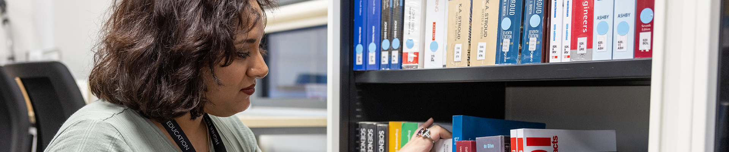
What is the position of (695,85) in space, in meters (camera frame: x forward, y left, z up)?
(0.47, -0.35, -0.01)

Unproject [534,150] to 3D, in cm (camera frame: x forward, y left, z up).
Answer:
(72, -28, -12)

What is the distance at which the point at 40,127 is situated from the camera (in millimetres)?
1496

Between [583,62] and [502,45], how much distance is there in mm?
130

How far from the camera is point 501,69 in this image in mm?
712

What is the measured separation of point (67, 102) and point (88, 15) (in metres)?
2.16

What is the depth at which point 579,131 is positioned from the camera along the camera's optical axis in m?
0.79

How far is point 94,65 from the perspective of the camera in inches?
32.8

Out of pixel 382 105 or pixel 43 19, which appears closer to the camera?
pixel 382 105

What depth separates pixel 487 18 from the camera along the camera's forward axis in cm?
73

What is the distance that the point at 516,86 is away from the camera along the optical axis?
1168 mm

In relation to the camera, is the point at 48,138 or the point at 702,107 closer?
the point at 702,107

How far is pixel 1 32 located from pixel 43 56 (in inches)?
21.2

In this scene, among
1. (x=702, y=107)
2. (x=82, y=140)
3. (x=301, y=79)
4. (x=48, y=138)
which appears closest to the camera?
(x=702, y=107)

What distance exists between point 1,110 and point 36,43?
2.41 m

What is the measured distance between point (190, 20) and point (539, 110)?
2.79ft

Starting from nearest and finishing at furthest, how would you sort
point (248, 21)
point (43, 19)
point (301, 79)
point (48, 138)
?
point (248, 21)
point (48, 138)
point (301, 79)
point (43, 19)

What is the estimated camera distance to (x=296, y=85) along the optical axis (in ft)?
8.20

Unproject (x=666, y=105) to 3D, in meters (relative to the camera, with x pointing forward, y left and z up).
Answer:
(0.50, -0.34, -0.03)

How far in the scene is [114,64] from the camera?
2.49 feet

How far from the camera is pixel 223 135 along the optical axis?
3.29ft

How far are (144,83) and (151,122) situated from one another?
9 cm

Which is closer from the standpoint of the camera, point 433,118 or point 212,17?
point 212,17
